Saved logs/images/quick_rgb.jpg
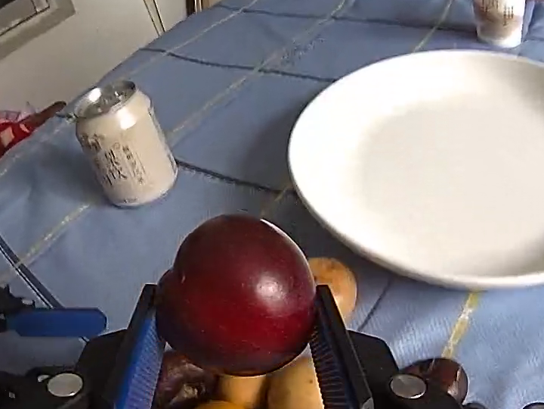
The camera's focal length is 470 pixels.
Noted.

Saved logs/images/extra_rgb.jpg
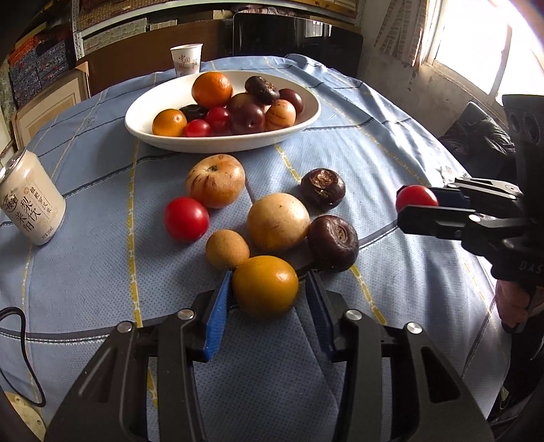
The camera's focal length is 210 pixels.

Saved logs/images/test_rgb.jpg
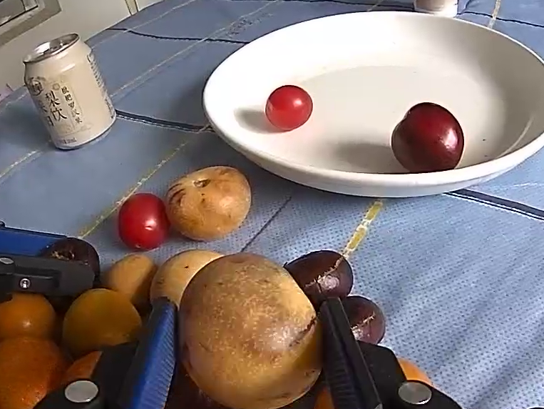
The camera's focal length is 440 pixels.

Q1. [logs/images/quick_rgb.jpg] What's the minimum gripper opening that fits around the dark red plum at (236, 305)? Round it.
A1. Something like 0.04 metres.

